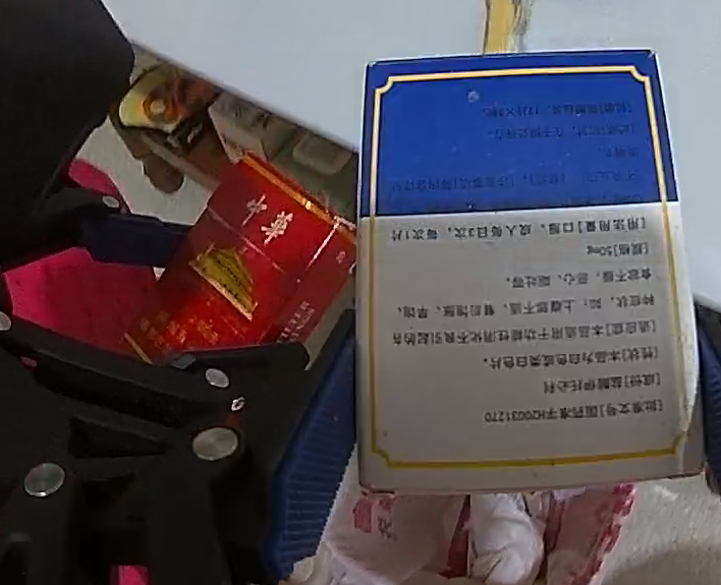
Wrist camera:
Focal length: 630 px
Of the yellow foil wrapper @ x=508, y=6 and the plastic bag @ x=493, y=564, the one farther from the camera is the plastic bag.
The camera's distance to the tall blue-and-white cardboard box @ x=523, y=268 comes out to 0.10 m.
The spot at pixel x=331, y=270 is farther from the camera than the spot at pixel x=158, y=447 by 0.07 m.
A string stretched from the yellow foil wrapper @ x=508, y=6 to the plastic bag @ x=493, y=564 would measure 0.54 m.
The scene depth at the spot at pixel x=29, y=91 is 0.09 m.
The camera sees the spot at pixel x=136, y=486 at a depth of 0.09 m.
